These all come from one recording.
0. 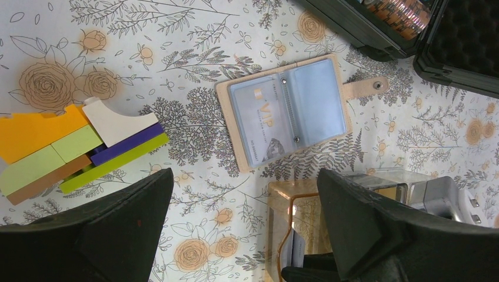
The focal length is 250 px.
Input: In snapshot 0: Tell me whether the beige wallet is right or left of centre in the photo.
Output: right
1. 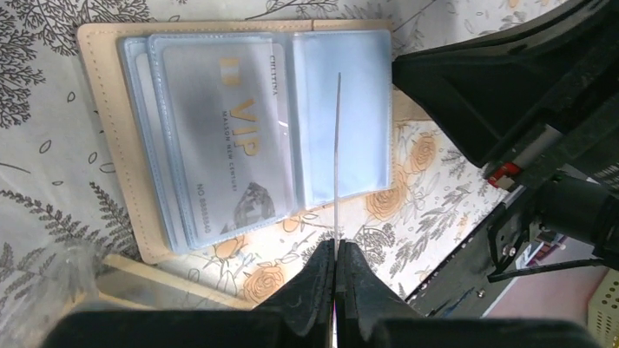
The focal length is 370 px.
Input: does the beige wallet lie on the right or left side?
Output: left
